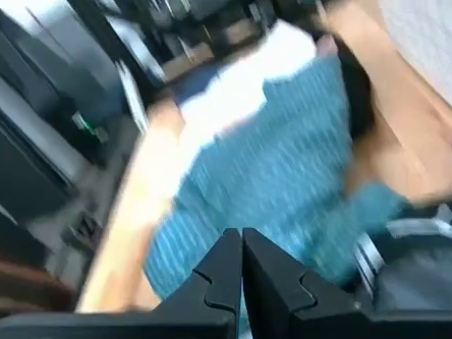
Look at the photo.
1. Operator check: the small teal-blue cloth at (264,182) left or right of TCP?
right
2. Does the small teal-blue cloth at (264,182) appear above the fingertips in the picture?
yes
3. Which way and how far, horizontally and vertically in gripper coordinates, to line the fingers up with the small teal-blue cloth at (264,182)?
2.9 cm to the right / 3.8 cm down
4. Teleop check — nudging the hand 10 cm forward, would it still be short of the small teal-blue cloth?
yes
